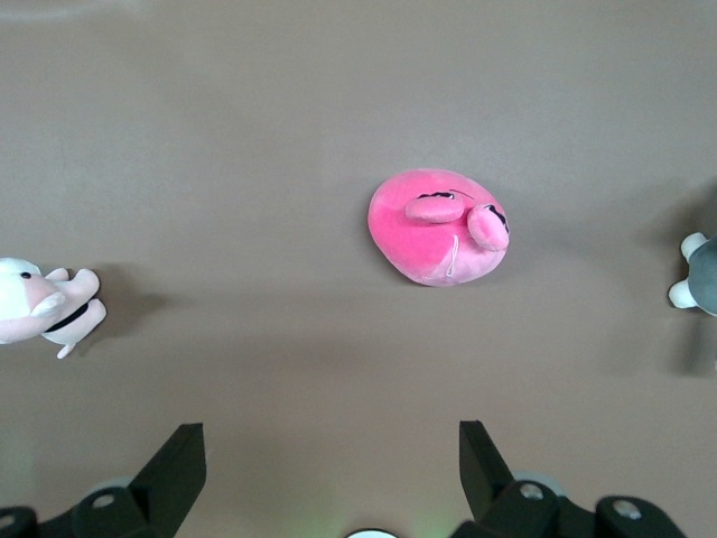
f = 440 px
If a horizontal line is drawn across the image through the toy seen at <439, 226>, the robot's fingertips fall below it.
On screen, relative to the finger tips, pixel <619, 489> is lower.
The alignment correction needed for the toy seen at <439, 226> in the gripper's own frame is 10.6 centimetres right and 7.0 centimetres up.
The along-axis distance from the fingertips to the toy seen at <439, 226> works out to 35.6 centimetres.
